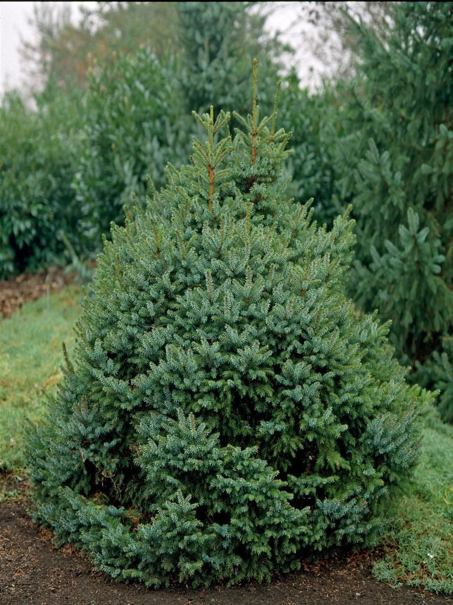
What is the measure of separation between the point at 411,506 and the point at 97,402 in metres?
1.90

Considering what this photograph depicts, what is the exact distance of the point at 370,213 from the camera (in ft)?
20.7

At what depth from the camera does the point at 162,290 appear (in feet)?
11.1

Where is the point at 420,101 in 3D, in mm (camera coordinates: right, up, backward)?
(1674, 1730, -5805)

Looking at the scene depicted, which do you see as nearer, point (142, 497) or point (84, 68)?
point (142, 497)

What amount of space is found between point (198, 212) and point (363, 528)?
1.80 m

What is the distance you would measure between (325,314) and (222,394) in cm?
65

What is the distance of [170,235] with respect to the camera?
3506mm

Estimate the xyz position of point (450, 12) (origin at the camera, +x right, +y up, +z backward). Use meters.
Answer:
(1.87, 2.42, -5.62)

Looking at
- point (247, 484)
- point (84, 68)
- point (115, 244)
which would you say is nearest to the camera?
point (247, 484)

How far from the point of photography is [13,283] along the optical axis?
969 cm

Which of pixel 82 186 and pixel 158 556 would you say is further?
pixel 82 186

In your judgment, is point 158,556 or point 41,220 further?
point 41,220

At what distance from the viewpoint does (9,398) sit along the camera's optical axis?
208 inches

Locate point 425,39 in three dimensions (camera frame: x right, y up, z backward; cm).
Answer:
(168, 221, -569)

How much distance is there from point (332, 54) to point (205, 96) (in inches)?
449

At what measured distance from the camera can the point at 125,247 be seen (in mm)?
3688

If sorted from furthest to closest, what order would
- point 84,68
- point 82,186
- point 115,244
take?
point 84,68 > point 82,186 > point 115,244

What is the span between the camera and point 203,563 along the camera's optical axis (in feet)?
10.5

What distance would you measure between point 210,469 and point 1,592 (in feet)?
3.86

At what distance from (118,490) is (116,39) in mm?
21570

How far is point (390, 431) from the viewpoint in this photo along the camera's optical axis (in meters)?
3.35

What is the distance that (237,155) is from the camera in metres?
3.65
